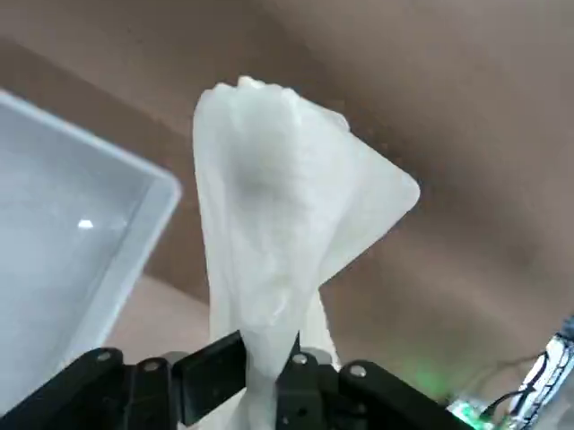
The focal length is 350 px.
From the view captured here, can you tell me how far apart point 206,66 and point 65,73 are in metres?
0.12

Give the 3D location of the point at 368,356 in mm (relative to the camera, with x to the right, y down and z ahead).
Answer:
(114, 197, 498)

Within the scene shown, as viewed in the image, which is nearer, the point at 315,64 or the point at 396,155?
the point at 315,64

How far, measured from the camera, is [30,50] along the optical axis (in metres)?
0.27

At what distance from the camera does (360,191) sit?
5.96 inches

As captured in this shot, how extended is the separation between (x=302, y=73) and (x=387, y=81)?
0.10m

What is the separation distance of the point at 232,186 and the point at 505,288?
578mm

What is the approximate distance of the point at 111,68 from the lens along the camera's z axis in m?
0.29

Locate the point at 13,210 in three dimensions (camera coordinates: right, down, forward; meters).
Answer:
(-0.239, -0.009, 0.299)

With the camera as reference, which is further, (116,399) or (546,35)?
(546,35)

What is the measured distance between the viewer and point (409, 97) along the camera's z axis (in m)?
0.41

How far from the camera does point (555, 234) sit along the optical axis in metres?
0.57

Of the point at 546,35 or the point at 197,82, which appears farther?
the point at 546,35

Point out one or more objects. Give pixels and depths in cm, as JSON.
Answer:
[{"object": "fabric", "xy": [278, 233], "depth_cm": 13.5}]

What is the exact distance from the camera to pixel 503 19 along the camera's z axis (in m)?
0.43

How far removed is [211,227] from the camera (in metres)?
0.15

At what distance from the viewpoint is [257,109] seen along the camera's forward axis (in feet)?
0.44
